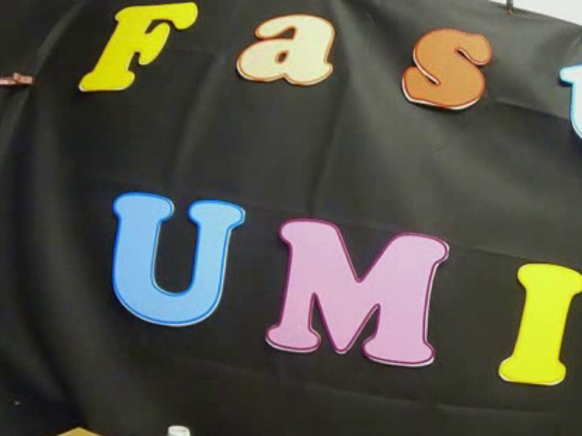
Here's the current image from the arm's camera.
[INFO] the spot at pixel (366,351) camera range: 37.4 inches
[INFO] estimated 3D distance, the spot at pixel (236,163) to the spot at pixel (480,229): 24.4 inches
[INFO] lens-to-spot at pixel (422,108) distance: 42.7 inches
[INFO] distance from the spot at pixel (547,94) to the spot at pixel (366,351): 35.2 inches
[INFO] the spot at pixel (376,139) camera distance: 42.3 inches
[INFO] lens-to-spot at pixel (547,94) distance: 40.9 inches
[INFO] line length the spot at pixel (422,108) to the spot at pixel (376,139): 6.1 inches
